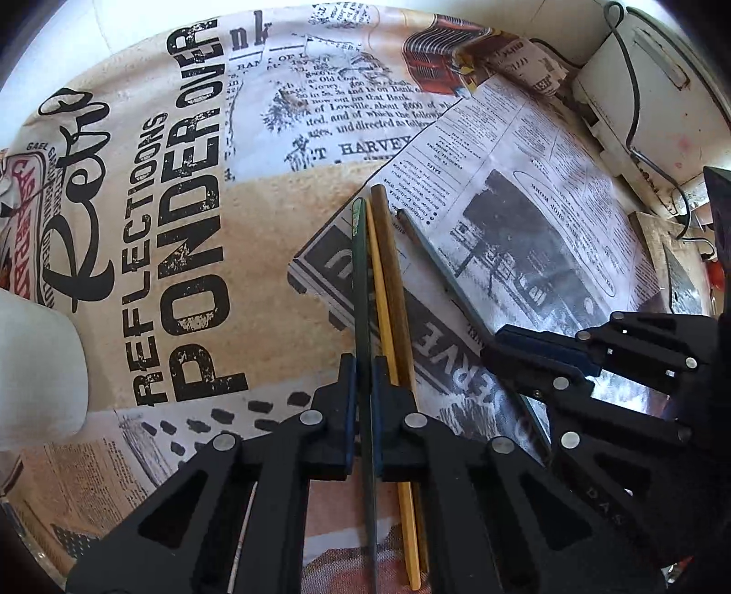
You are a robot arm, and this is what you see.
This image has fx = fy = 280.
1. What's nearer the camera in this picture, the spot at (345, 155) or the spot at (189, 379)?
spot at (189, 379)
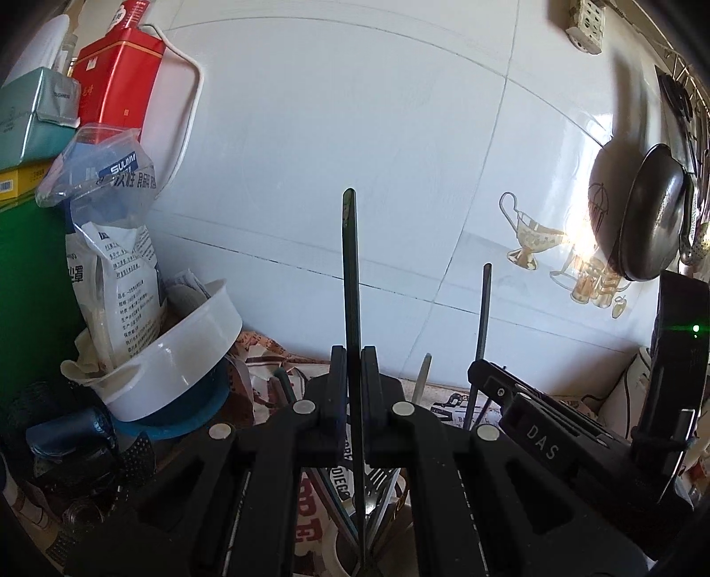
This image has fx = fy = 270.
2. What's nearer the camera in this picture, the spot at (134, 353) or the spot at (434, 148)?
spot at (134, 353)
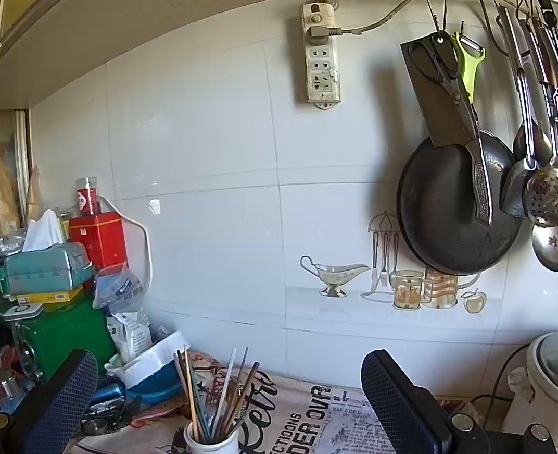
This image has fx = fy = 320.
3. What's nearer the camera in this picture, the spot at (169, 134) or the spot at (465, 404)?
spot at (465, 404)
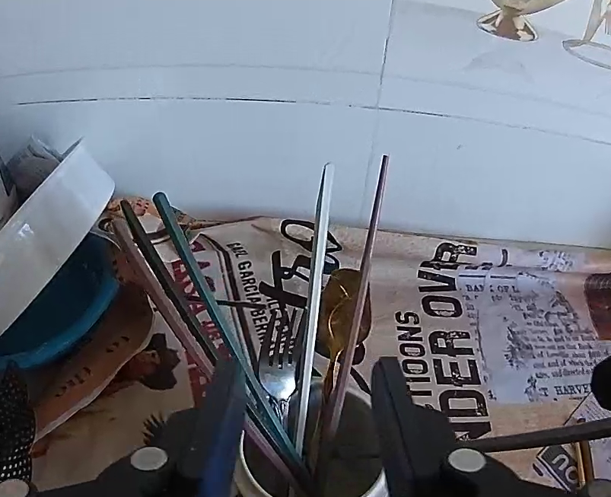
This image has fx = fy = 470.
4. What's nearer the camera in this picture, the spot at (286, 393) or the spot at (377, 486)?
spot at (377, 486)
